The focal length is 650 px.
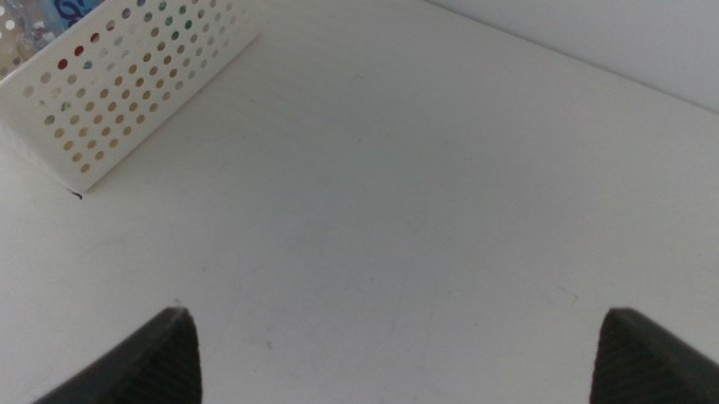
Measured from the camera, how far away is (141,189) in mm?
545

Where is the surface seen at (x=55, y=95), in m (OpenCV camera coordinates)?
(-0.216, -0.076, 0.460)

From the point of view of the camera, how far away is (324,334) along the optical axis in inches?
18.20

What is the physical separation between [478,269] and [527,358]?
72mm

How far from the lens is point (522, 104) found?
0.566 m

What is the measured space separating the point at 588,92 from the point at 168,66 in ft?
1.193

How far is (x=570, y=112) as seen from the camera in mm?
557

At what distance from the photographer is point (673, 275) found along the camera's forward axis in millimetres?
469

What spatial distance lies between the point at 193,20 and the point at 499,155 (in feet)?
0.926

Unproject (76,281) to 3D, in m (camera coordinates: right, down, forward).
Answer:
(-0.217, 0.061, 0.500)

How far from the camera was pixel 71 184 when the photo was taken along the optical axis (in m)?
0.529

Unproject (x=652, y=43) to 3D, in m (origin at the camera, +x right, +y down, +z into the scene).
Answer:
(0.236, -0.128, 0.528)

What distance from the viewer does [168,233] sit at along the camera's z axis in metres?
0.518

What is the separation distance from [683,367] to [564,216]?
1.388 feet

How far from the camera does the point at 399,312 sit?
1.534 feet

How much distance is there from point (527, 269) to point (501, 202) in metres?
0.061

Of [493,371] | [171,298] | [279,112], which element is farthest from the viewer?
[279,112]

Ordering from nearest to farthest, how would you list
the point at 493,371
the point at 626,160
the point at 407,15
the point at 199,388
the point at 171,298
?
the point at 199,388 < the point at 493,371 < the point at 171,298 < the point at 626,160 < the point at 407,15

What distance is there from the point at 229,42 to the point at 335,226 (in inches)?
8.75

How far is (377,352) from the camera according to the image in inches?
17.80

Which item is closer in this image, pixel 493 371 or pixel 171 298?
pixel 493 371

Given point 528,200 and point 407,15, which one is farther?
point 407,15

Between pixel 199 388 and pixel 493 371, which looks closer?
pixel 199 388
